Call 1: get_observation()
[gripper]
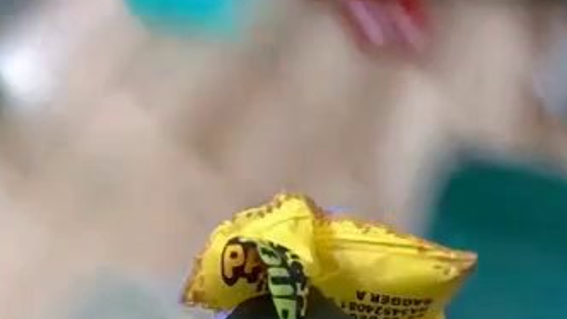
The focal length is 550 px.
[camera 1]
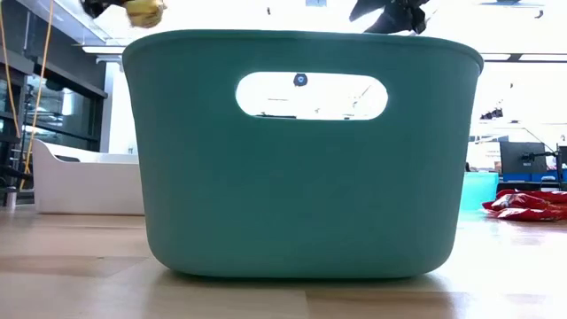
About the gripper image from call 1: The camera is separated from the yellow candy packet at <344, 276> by 113 millimeters.
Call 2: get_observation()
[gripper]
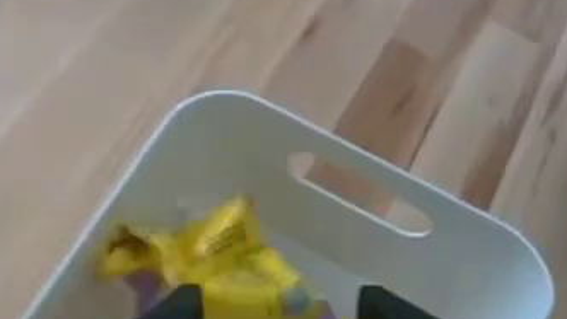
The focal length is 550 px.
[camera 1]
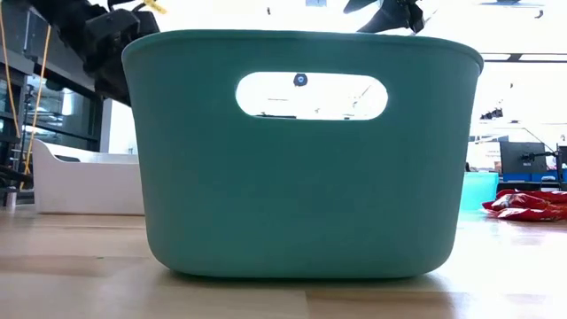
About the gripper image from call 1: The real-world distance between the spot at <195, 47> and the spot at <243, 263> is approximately 496 millimeters.
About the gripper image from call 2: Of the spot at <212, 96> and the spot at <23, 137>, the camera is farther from the spot at <23, 137>.
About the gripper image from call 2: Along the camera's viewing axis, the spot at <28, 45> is 286 millimeters out.
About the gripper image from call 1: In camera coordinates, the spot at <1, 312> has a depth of 354 millimeters.
